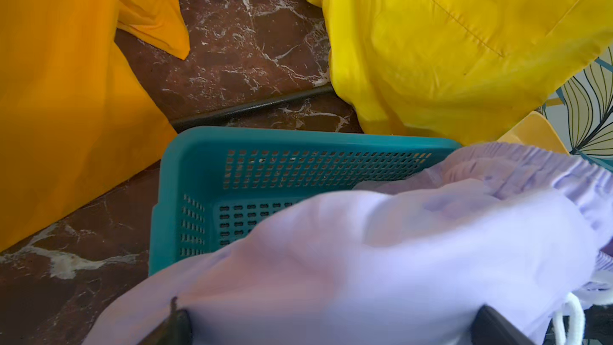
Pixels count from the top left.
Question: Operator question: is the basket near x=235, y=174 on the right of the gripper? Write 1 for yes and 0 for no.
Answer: 0

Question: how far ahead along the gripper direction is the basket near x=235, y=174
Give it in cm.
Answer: About 20 cm.

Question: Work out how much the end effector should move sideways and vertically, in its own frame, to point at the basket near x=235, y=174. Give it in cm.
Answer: Left: 10 cm, down: 6 cm.

